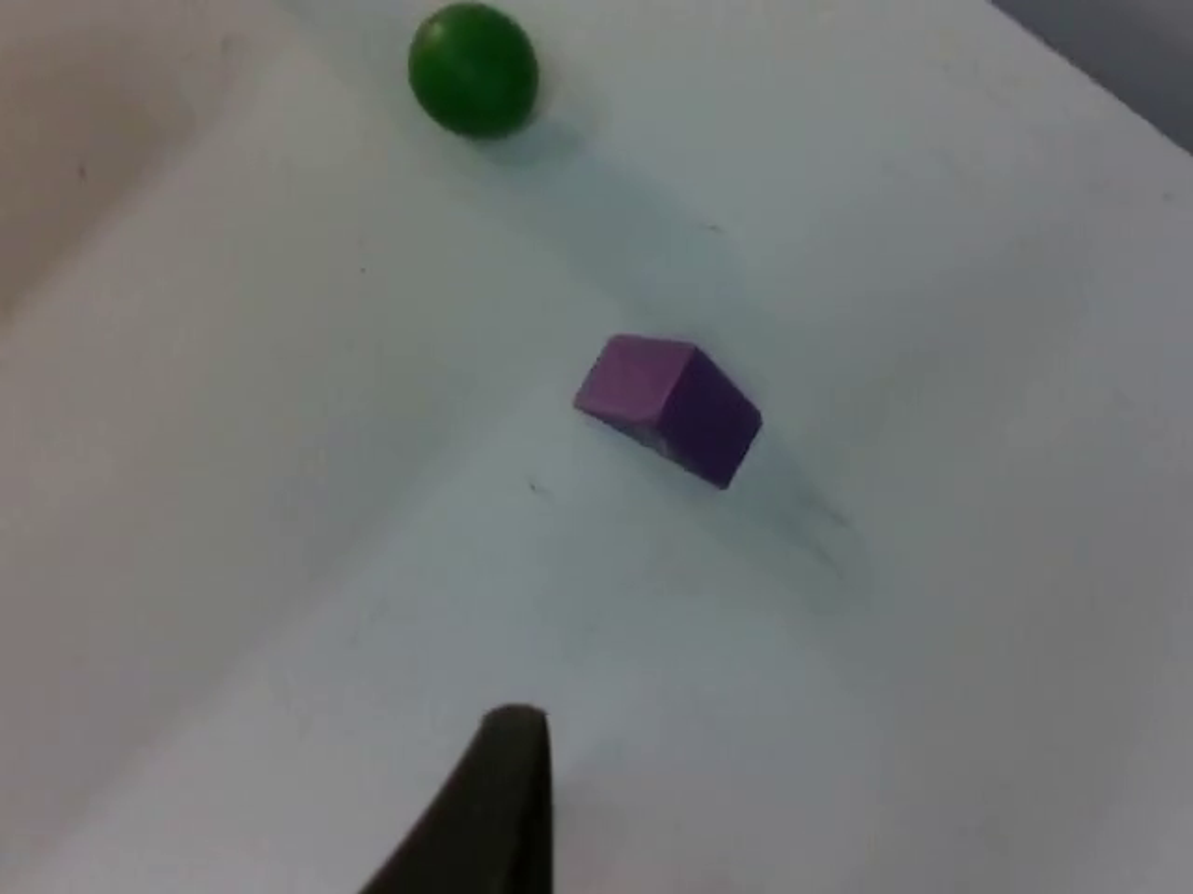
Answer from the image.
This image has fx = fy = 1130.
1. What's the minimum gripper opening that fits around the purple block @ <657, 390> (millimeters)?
approximately 35 millimeters
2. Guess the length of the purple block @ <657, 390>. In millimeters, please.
approximately 59 millimeters
